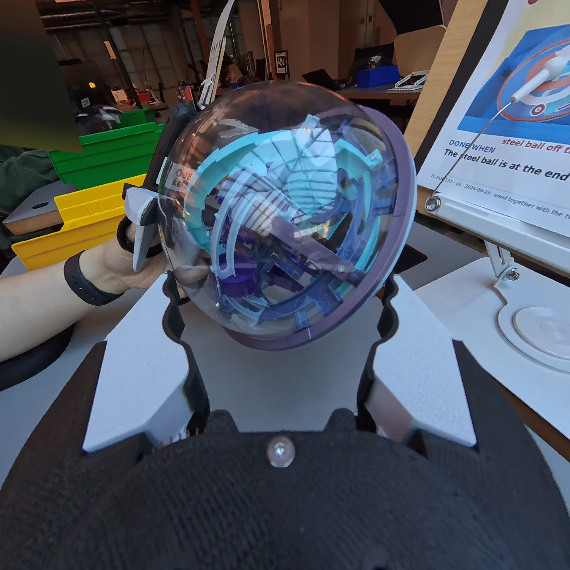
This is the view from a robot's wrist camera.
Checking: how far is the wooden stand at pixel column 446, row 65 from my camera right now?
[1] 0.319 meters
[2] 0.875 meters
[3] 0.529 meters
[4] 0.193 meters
4

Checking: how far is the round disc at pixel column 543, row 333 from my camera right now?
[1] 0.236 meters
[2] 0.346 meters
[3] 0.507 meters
1

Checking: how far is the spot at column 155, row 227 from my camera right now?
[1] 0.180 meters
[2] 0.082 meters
1

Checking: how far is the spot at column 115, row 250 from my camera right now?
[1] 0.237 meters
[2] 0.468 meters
1

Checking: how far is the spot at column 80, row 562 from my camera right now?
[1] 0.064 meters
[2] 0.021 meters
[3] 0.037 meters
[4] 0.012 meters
3

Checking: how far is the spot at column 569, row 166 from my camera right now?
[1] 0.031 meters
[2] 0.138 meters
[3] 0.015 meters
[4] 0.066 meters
2

